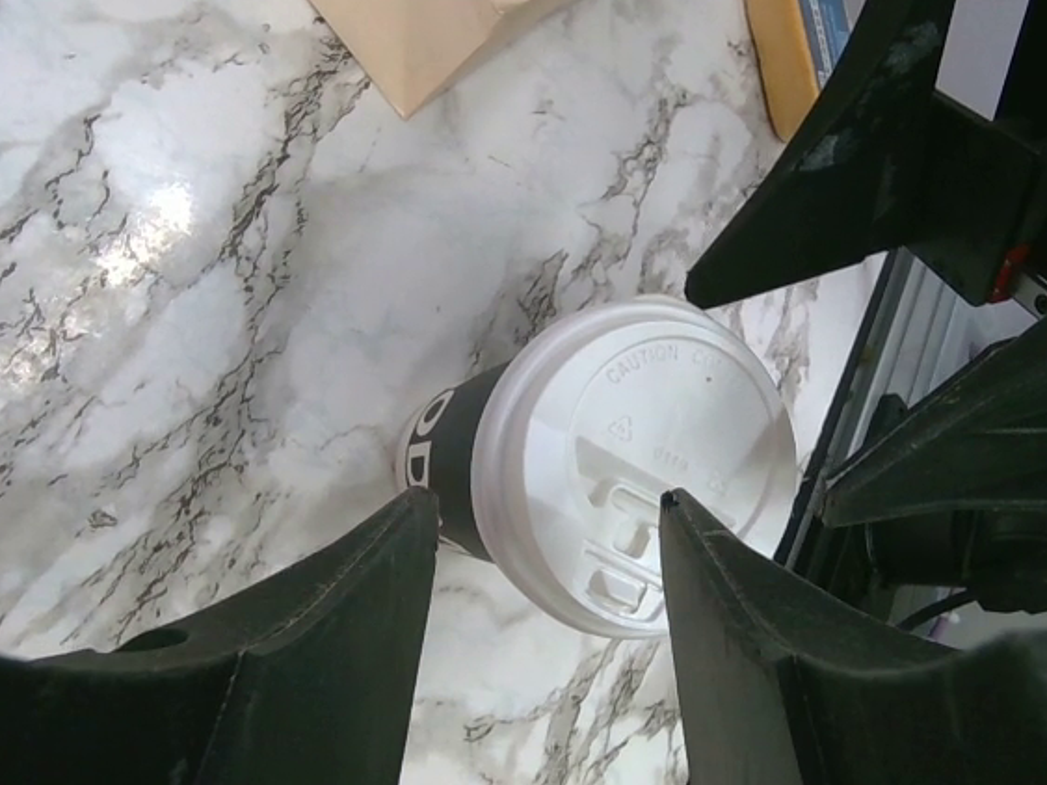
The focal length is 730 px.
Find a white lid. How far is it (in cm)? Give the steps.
Pixel: (633, 402)
Edges: (496, 563), (761, 366)
Size in pixels = sqrt((761 - 496)^2 + (563 - 366)^2) = 330 px
Actual size: about 8.8 cm
Depth = focal length * actual size / size in pixels = 730 * 8.8 / 330 = 19.5 cm
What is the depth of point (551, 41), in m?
0.34
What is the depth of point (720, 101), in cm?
42.5
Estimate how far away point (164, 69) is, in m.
0.23
